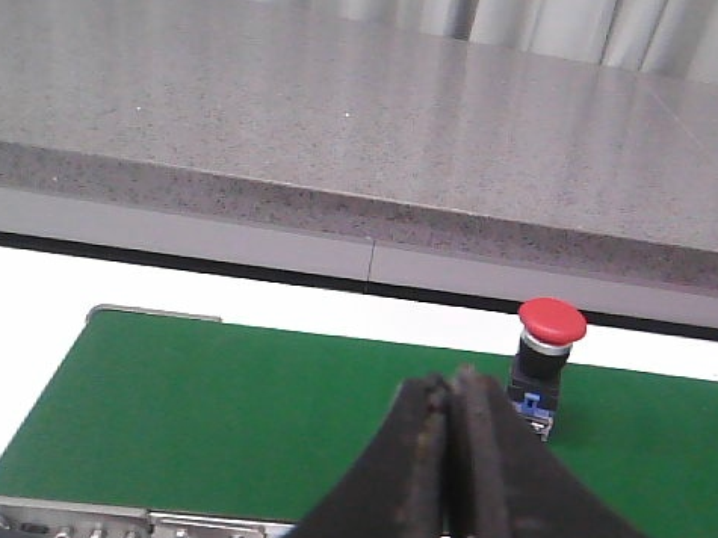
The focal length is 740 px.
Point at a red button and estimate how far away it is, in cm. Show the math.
Position in the image: (552, 319)
Endpoints: (523, 321), (585, 321)
Size in pixels = 585 − 523 = 62 px
Physical size ≈ 3.2 cm
Distance from the camera = focal length × physical size / size in pixels = 740 × 3.2 / 62 = 38.2 cm
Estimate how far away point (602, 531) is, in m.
0.073
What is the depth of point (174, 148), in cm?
62.0
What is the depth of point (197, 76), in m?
0.790
